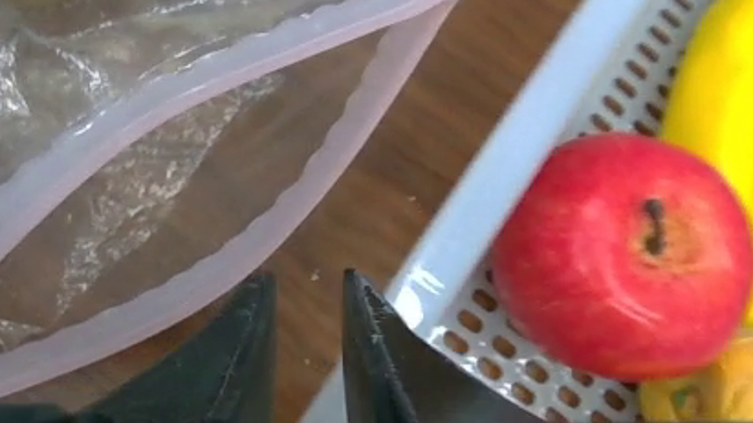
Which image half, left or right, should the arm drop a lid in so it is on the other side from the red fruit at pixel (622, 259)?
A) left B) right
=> A)
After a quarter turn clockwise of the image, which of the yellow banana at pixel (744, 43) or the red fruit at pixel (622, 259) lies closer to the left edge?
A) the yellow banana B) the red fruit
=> B)
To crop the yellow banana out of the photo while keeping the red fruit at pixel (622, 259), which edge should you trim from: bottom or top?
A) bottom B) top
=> B)
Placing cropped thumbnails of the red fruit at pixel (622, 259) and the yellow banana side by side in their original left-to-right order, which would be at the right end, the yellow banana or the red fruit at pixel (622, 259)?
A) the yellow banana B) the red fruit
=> A)
